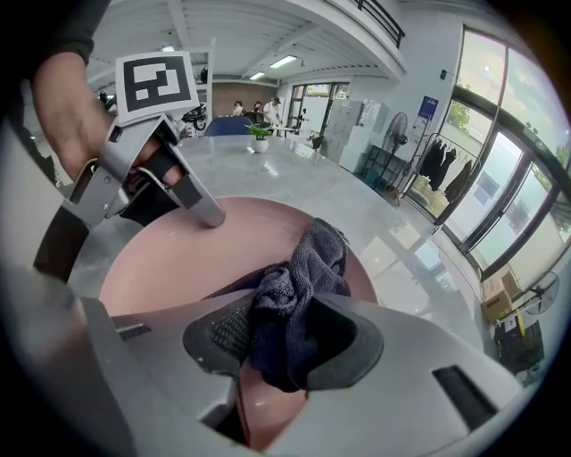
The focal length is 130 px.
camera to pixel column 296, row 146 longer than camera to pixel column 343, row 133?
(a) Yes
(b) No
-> b
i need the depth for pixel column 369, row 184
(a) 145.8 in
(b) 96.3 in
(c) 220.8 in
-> b
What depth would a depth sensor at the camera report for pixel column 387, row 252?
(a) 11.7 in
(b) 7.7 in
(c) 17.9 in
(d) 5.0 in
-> b
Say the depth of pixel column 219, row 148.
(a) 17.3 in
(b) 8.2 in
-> a
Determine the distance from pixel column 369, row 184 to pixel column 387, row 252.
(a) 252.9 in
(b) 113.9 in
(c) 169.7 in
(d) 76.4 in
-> b
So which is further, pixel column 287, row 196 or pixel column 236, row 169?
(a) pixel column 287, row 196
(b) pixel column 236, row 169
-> b
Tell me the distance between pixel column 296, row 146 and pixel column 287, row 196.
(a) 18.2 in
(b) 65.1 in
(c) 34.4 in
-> a
